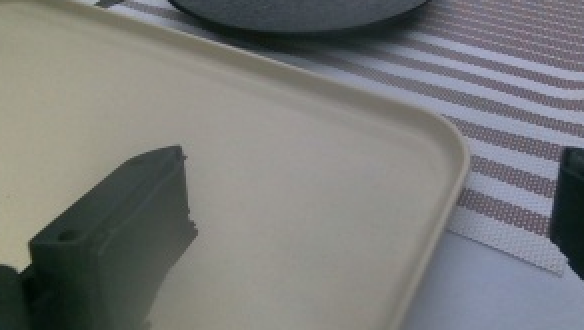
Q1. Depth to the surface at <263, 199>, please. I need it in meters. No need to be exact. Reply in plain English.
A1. Looking through the camera, the surface at <263, 199> is about 0.19 meters away.

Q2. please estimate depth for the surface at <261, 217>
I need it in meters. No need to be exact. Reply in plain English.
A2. From the viewpoint of this photo, the surface at <261, 217> is 0.18 meters away.

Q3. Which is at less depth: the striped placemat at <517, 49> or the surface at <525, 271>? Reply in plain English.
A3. Looking at the striped placemat at <517, 49> and the surface at <525, 271>, the camera sits closer to the surface at <525, 271>.

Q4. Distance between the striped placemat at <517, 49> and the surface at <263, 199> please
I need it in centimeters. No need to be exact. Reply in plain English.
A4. Going straight from the striped placemat at <517, 49> to the surface at <263, 199> covers 19 centimeters.

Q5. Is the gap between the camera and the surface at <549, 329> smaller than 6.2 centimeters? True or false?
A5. false

